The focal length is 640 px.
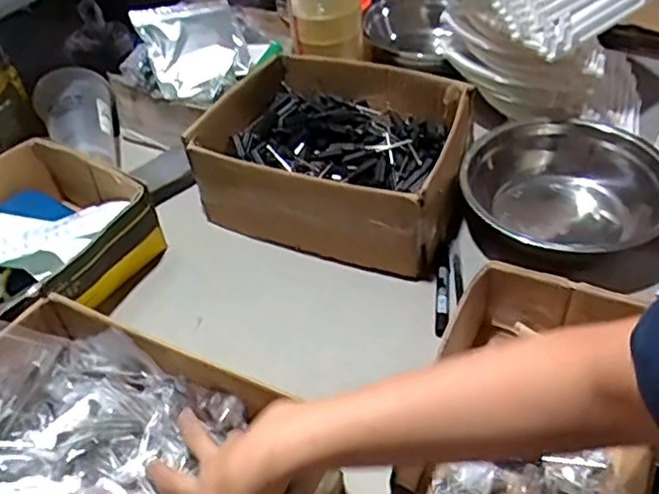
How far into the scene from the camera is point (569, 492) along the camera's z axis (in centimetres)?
50.3

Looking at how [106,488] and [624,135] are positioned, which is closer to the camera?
[106,488]

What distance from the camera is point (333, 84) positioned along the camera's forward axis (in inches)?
37.34

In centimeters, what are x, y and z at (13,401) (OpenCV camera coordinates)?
(-29.4, 14.4, 59.1)

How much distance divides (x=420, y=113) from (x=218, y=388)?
54.7 cm

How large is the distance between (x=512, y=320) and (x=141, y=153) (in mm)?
648

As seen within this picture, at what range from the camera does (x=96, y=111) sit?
3.118 ft

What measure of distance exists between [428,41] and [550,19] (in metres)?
0.378

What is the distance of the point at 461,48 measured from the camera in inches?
38.82

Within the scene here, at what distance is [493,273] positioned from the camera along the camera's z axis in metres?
0.617

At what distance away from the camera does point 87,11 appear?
126.3cm

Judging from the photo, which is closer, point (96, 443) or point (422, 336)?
point (96, 443)

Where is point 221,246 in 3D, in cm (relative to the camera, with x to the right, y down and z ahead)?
(-14.0, -0.1, 82.5)

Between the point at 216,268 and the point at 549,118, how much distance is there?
0.501 meters

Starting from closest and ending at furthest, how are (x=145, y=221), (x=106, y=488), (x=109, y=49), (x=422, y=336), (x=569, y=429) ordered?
(x=569, y=429) < (x=106, y=488) < (x=422, y=336) < (x=145, y=221) < (x=109, y=49)

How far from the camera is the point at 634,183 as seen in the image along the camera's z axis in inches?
32.17

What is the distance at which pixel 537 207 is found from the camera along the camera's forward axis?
3.055ft

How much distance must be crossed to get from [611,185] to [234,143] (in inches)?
20.16

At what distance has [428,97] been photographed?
912mm

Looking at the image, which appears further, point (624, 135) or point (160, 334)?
point (624, 135)

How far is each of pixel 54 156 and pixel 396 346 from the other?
1.730ft

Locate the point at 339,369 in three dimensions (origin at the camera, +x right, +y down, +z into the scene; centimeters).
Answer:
(1.1, 13.4, 70.0)

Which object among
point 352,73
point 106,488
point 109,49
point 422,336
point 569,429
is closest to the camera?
point 569,429
